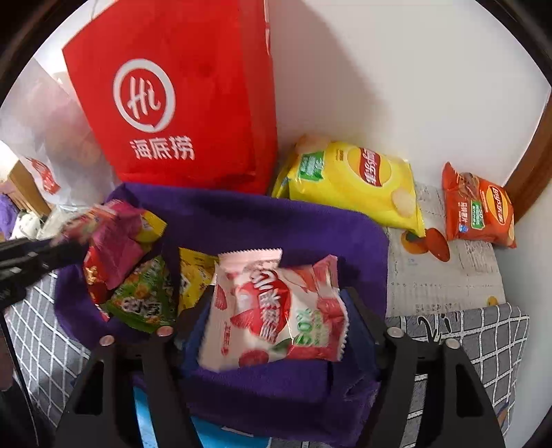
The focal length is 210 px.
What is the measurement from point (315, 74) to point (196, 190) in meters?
0.198

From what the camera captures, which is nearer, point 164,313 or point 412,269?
point 164,313

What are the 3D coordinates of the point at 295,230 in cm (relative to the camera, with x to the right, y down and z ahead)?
(1.5, -0.4, 21.6)

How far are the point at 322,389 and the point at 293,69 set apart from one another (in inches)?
12.72

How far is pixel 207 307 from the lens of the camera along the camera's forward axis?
0.310 ft

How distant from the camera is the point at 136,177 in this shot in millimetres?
235

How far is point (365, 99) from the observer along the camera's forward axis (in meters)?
0.211

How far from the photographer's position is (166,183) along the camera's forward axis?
23.4 centimetres

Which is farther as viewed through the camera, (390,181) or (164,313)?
(390,181)

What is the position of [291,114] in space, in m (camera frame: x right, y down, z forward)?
(0.014, -0.158, 0.248)

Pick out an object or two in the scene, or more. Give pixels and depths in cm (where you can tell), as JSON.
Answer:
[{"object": "white-and-red strawberry packet", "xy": [276, 310], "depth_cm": 12.2}, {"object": "bin", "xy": [269, 220], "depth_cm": 22.1}, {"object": "yellow chip bag", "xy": [355, 182], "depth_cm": 22.2}, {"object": "orange chip bag", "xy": [479, 210]}]

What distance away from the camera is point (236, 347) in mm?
104

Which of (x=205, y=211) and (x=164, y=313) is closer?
(x=164, y=313)

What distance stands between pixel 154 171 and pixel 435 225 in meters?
0.381

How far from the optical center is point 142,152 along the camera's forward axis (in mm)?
198

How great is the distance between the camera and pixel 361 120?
0.776 ft

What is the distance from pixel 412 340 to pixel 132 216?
0.808ft

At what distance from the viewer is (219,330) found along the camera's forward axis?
10.0cm
